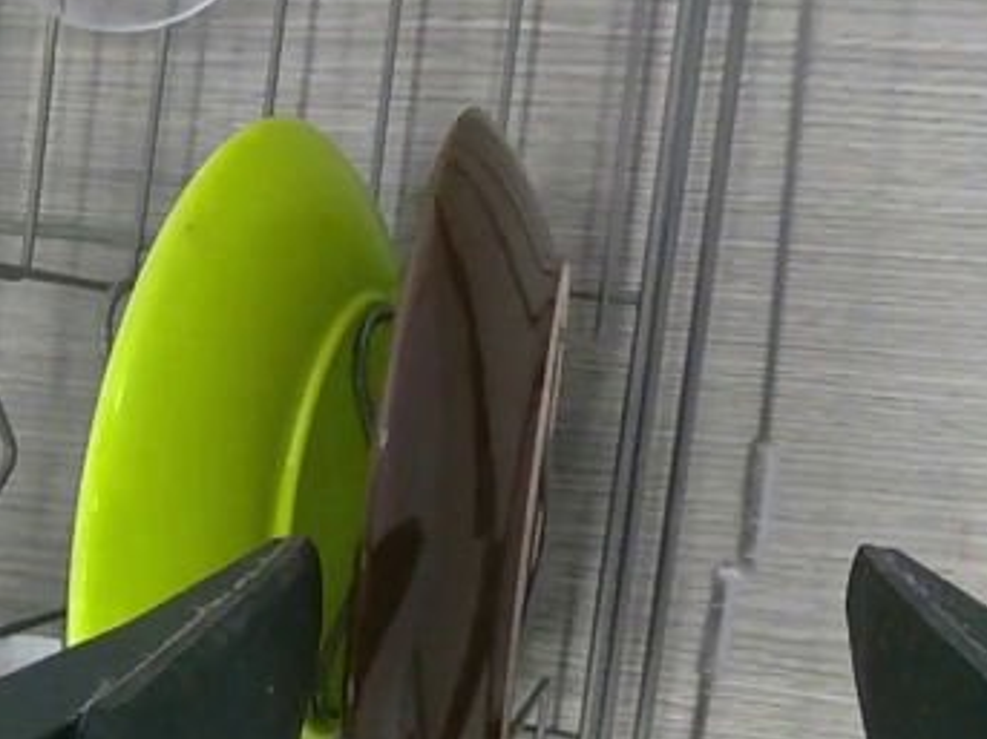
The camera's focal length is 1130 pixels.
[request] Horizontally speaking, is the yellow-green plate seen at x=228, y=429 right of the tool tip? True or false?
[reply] False
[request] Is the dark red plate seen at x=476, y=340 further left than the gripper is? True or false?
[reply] True
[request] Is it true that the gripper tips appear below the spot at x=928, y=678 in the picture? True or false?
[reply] False
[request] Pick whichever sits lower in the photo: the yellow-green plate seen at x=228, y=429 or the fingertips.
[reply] The fingertips
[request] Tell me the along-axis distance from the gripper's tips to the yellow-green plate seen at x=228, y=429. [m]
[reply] 0.041 metres
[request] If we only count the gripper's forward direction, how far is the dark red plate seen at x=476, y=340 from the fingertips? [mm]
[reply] 41 millimetres
